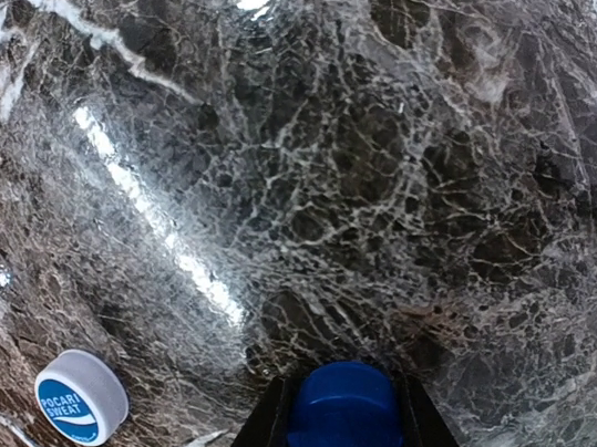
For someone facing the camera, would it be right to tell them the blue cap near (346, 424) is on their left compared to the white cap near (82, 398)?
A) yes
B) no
A
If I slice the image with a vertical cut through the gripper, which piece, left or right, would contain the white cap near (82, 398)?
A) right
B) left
B
